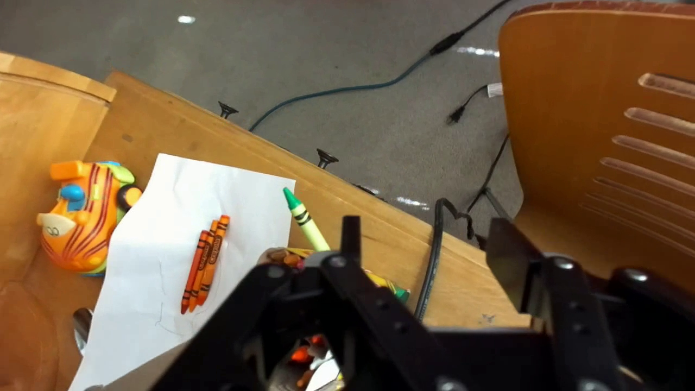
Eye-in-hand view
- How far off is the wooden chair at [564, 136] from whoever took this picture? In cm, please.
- I'd estimate 38.3 cm.
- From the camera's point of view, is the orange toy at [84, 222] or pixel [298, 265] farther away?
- The orange toy at [84, 222] is farther.
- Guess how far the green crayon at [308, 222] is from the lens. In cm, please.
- The green crayon at [308, 222] sits about 22.8 cm away.
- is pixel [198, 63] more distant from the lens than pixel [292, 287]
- Yep.
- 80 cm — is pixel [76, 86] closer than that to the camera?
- Yep.
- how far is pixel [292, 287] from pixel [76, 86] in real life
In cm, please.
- Estimated: 48.3 cm.
